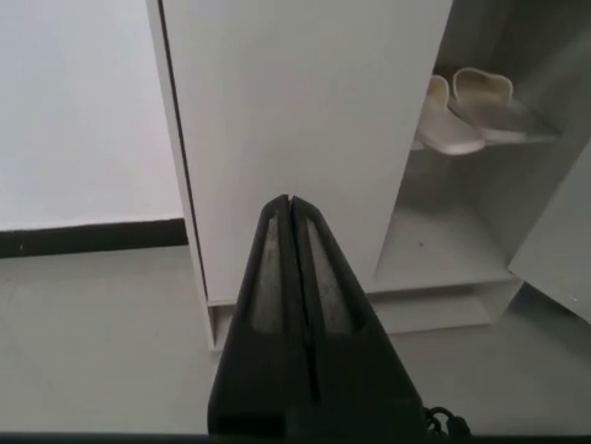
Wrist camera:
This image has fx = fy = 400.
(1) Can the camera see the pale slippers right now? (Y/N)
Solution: Y
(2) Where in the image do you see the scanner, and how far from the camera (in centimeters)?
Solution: scanner not visible
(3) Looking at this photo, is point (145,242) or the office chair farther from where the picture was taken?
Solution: no office chair in view
